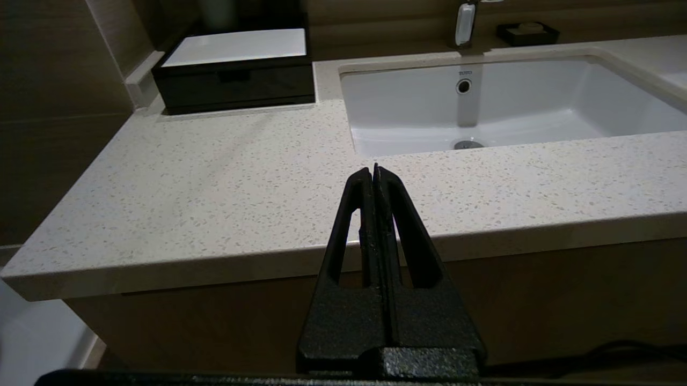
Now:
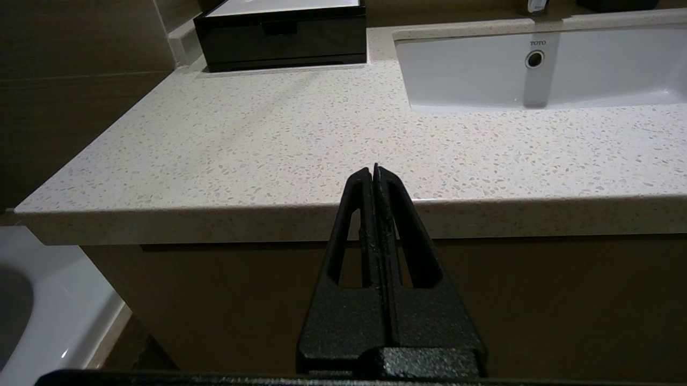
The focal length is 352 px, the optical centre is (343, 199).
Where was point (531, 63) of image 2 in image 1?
[461, 90]
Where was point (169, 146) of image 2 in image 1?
[140, 199]
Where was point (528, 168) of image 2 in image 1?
[448, 207]
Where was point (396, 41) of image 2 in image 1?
[341, 74]
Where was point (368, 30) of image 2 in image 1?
[315, 64]
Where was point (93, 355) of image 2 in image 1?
out of view
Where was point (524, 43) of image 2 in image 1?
[454, 73]
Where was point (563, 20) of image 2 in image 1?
[484, 54]
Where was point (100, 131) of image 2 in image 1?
[57, 170]
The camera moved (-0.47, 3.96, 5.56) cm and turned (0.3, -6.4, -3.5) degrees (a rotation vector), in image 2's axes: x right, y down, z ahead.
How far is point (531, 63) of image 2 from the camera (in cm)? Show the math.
In image 1: (461, 90)
Lens distortion: small
Without the rotation = (461, 90) rotated by (-0.3, 6.4, 3.5) degrees = (513, 96)
Parallax in y = 96 − 63 = 33 px
Pixels from centre = 96 − 199 = -103 px
Depth = (focal length × move down − pixels from centre × move ahead) / parallax = (352 × 3.96 − (-103) × 5.56) / 33 = (1393.92 − (-572.68)) / 33 = 1966.6 / 33 = 59.6 cm
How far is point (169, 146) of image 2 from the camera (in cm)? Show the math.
In image 1: (140, 199)
Lens distortion: small
Without the rotation = (140, 199) rotated by (-0.3, 6.4, 3.5) degrees = (190, 190)
Parallax in y = 190 − 146 = 44 px
Pixels from centre = 190 − 199 = -9 px
Depth = (focal length × move down − pixels from centre × move ahead) / parallax = (352 × 3.96 − (-9) × 5.56) / 44 = (1393.92 − (-50.04)) / 44 = 1443.96 / 44 = 32.8 cm
